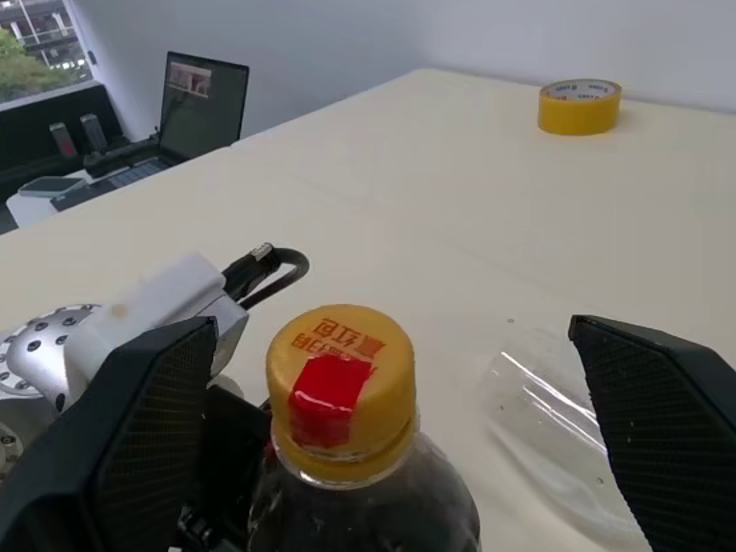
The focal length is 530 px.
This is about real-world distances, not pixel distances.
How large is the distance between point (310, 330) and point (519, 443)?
0.215 metres

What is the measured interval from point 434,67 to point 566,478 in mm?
692

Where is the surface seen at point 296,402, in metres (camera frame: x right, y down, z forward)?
(-0.012, 0.021, 0.088)

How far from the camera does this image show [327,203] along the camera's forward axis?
521 mm

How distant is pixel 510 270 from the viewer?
0.396 metres

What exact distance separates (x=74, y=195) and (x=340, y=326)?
3.253ft

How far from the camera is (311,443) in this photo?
9.1cm

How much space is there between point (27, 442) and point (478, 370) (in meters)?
0.235

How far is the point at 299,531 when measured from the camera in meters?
0.107

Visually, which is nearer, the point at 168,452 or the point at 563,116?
the point at 168,452

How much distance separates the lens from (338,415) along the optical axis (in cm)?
8.6

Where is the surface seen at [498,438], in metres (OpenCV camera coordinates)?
(0.069, 0.087, 0.284)

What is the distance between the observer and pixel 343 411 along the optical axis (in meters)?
0.086

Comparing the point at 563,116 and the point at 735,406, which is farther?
the point at 563,116

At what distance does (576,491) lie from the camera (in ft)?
0.830

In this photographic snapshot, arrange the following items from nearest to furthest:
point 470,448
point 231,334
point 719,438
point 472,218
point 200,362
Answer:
point 719,438
point 200,362
point 231,334
point 470,448
point 472,218

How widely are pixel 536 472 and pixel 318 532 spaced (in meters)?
0.190

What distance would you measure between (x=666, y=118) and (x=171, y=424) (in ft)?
2.073

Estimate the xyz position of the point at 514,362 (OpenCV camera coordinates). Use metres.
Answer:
(0.088, 0.052, 0.322)

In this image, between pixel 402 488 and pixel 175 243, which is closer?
pixel 402 488

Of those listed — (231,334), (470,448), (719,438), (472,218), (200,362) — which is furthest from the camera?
(472,218)

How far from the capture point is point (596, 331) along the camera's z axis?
0.317 feet

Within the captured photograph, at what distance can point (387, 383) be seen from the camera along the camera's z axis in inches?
3.49
